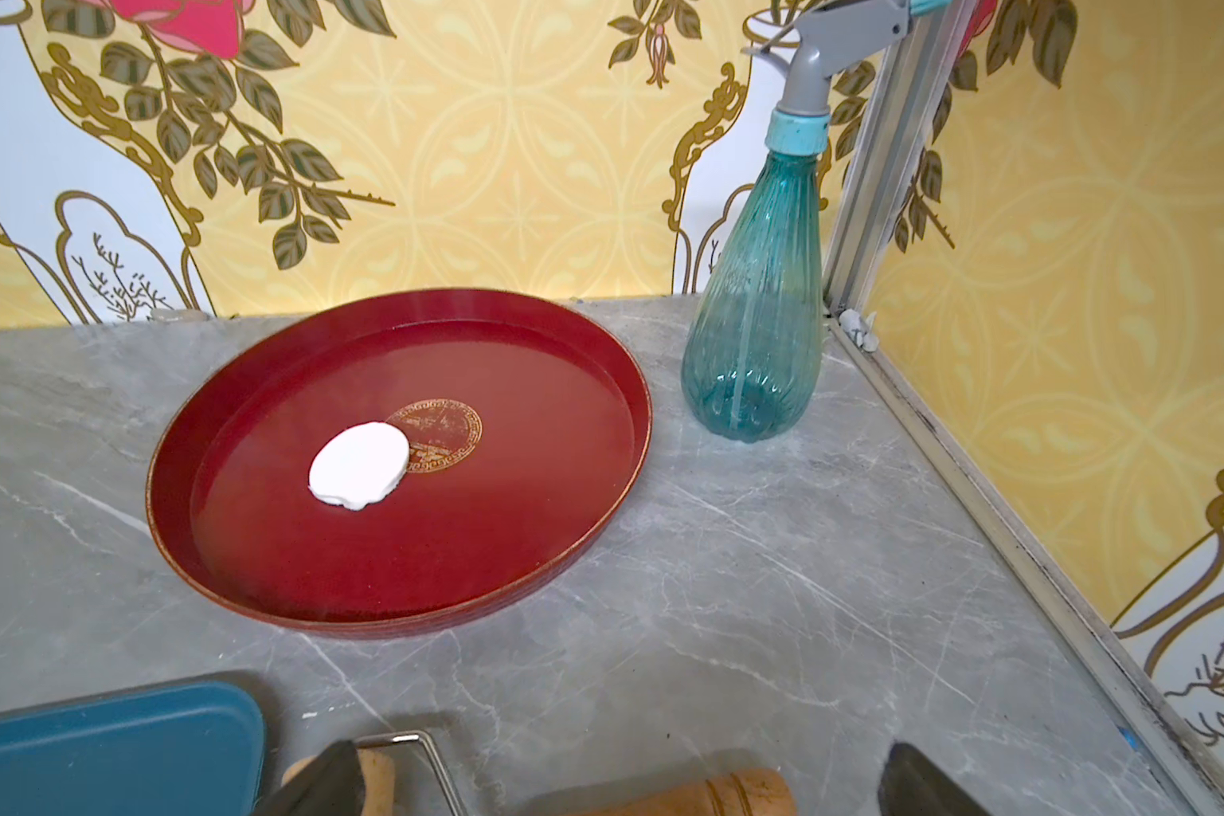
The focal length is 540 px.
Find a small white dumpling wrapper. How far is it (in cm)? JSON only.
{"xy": [360, 463], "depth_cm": 34.0}
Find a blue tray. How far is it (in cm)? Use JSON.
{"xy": [57, 808], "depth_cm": 21.5}
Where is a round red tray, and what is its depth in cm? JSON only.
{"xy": [509, 386], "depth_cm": 40.8}
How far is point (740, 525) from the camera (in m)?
0.329
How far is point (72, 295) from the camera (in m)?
0.470
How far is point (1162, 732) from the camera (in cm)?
28.4
